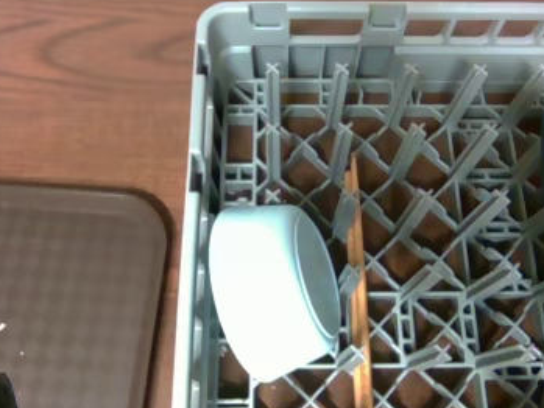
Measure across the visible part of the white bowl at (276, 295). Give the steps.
True span: about 10.1 cm
Opposite edges: (258, 207), (290, 369)
Span in pixels = sqrt((290 - 258)^2 + (369 - 207)^2) = 165 px
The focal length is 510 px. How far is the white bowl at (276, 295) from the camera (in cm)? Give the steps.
Depth = focal length * true span / span in pixels = 510 * 10.1 / 165 = 31.2 cm
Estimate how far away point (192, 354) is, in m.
0.308
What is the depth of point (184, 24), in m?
0.513
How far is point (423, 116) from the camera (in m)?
0.463
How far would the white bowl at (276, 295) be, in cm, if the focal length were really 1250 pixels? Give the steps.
Depth = focal length * true span / span in pixels = 1250 * 10.1 / 165 = 76.5 cm
